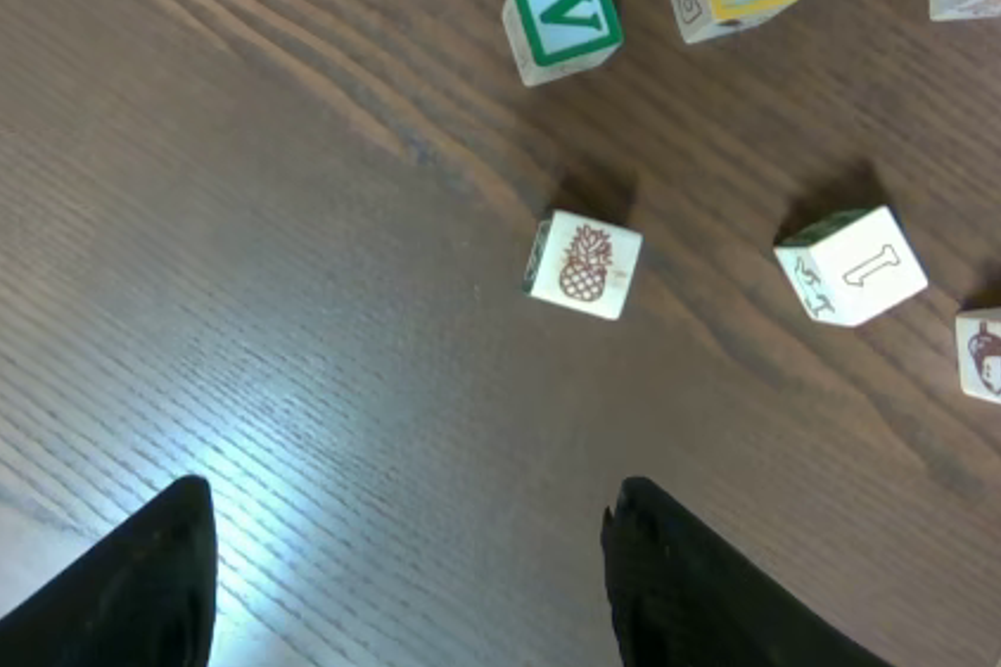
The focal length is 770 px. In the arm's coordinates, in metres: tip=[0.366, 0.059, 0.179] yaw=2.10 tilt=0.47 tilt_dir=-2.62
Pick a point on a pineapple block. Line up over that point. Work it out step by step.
Pineapple block: at (587, 264)
Spot straight below the gripper: (398, 354)
Gap right in the picture ≈ 0.061 m
Gap up in the picture ≈ 0.033 m
Picture right, in the arm's axes = (cos(yaw), sin(yaw)) = (cos(2.10), sin(2.10)) = (-0.505, 0.863)
Picture up, in the arm's axes = (-sin(yaw), cos(yaw)) = (-0.863, -0.505)
Move = gap right · picture right + gap up · picture up = 0.061 · (-0.505, 0.863) + 0.033 · (-0.863, -0.505) = (-0.059, 0.036) m
Target = tip + move = (0.366, 0.059) + (-0.059, 0.036) = (0.307, 0.095) m
Length of the move = √((-0.059)² + 0.036²) = 0.069 m
Lined up to begin with (within 0.02 m)? 0.069 ≥ 0.02, so no
